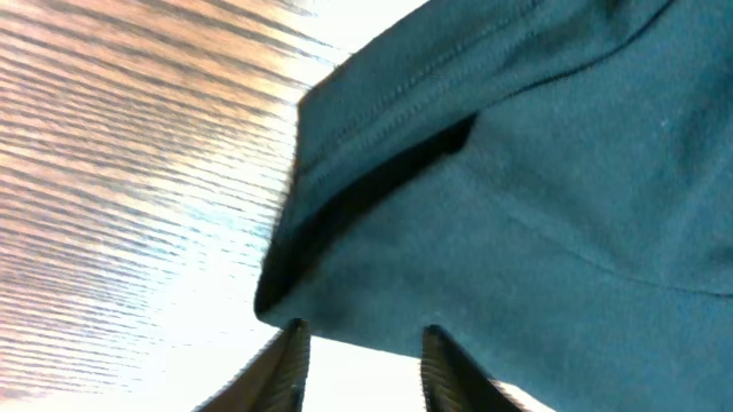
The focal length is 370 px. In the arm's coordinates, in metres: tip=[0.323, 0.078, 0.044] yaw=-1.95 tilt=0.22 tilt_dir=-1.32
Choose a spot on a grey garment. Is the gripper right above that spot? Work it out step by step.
Grey garment: at (548, 246)
Spot straight below the gripper: (343, 258)
Gap right in the picture ≈ 0.083 m
Gap up in the picture ≈ 0.001 m
Picture right, in the arm's axes = (cos(yaw), sin(yaw)) = (cos(-1.95), sin(-1.95)) = (-0.370, -0.929)
Picture up, in the arm's axes = (-sin(yaw), cos(yaw)) = (0.929, -0.370)
Move = gap right * picture right + gap up * picture up = 0.083 * (-0.370, -0.929) + 0.001 * (0.929, -0.370) = (-0.030, -0.077) m
Target = tip + move = (0.323, 0.078) + (-0.030, -0.077) = (0.293, 0.001) m
Length of the move = sqrt((-0.030)^2 + (-0.077)^2) = 0.083 m
Lined up (within 0.02 m)? 0.083 >= 0.02, so no
